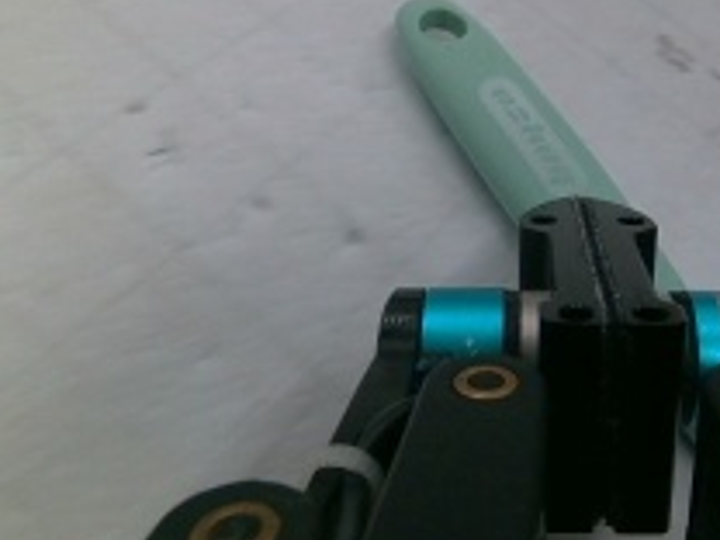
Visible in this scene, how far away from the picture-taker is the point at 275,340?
0.108 metres

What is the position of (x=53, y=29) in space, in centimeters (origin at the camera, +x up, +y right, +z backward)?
(3.9, -4.8, -13.1)

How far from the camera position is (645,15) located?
0.463 ft

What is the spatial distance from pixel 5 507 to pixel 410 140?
0.242 ft

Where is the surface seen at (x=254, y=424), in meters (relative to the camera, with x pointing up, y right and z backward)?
(-0.020, -0.013, -0.103)

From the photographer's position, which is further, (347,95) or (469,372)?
(347,95)

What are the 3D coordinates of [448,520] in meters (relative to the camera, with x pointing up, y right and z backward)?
(-0.018, 0.006, -0.054)

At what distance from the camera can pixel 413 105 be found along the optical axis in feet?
0.419

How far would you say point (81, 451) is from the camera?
0.332ft

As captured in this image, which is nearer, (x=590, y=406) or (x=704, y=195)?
(x=590, y=406)

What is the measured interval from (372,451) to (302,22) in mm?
88

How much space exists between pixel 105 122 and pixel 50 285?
0.027 m

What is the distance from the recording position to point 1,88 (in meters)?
0.125

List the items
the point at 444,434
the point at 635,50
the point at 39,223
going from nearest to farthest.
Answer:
the point at 444,434 → the point at 39,223 → the point at 635,50

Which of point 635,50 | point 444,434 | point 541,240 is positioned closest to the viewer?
point 444,434

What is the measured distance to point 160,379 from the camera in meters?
0.106

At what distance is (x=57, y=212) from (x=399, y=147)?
0.051 meters

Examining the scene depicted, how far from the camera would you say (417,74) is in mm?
127

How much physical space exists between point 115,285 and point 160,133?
1.02 inches

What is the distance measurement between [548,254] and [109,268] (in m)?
0.061

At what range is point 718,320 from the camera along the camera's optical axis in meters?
0.074

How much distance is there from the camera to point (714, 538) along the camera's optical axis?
0.214 feet

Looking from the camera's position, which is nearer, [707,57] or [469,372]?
[469,372]
